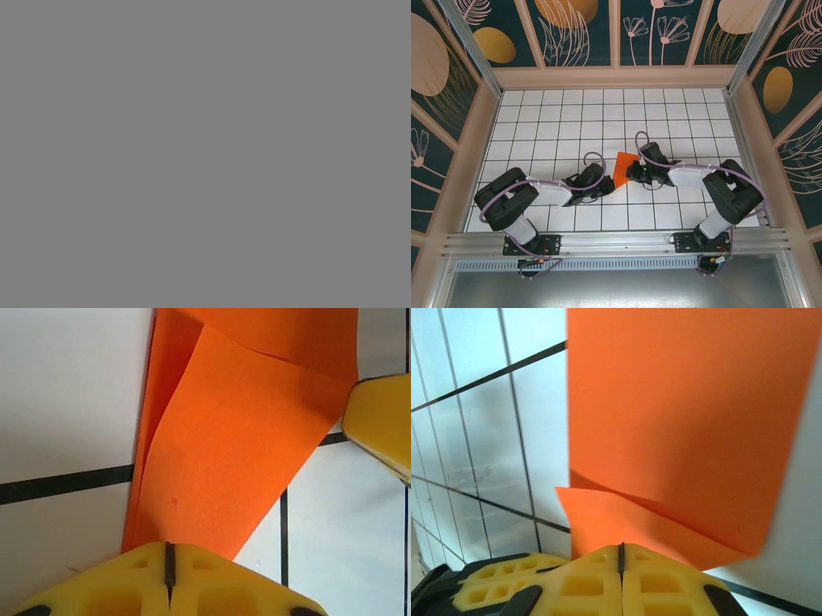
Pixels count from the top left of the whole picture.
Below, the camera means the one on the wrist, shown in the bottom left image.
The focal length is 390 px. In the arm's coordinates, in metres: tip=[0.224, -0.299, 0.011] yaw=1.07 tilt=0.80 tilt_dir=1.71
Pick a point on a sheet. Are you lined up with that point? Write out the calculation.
Sheet: at (263, 313)
Spot straight below the gripper: (160, 559)
Offset right in the image ≈ 0.037 m
Offset up in the image ≈ 0.067 m
Image right, in the arm's axes = (cos(yaw), sin(yaw)) = (cos(1.07), sin(1.07)) = (0.480, 0.877)
Image up, in the arm's axes = (-sin(yaw), cos(yaw)) = (-0.877, 0.480)
Move = offset right * image right + offset up * image up = 0.037 * (0.480, 0.877) + 0.067 * (-0.877, 0.480) = (-0.041, 0.065) m
Goal = tip + move = (0.224, -0.299) + (-0.041, 0.065) = (0.183, -0.234) m
Distance to move = sqrt((-0.041)^2 + 0.065^2) = 0.077 m
Lined up (within 0.02 m)? 0.077 >= 0.02, so no
